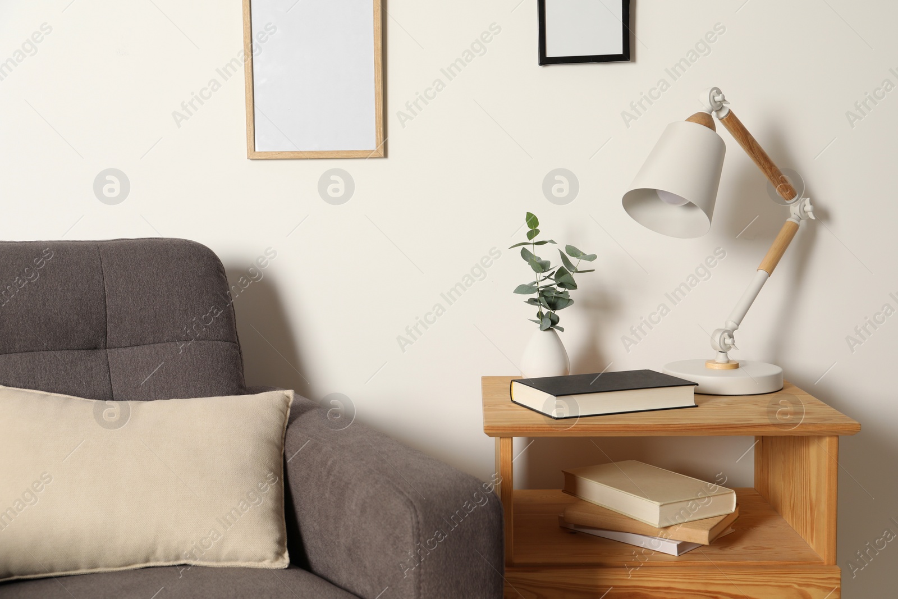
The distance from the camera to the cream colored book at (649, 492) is one hundred four centimetres.
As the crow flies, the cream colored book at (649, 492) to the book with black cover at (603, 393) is fourteen centimetres.
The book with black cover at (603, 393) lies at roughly one hundred three centimetres from the camera.
